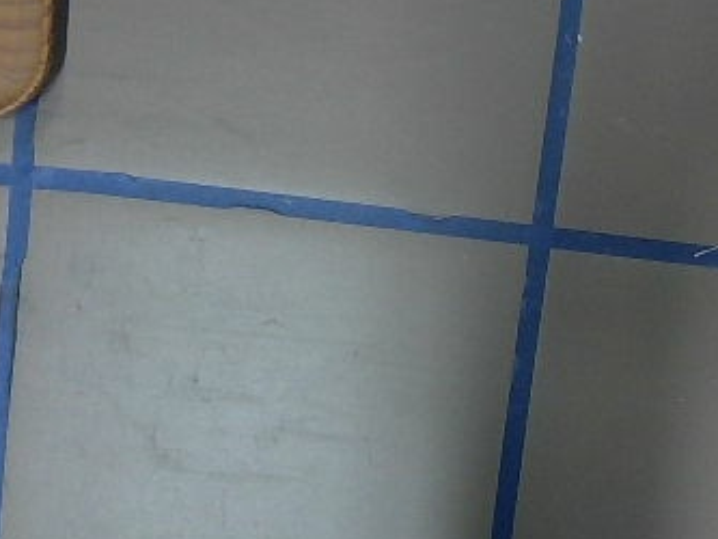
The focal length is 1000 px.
Q1. What is the true 3D distance from pixel 212,100 to pixel 313,100?
A1. About 0.046 m

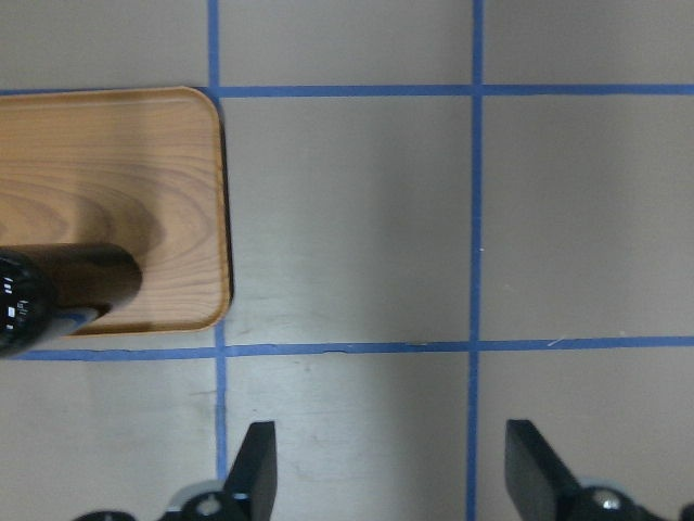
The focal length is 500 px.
Q2. What is the true 3D distance from pixel 82,426 to pixel 506,128?
A2. About 0.490 m

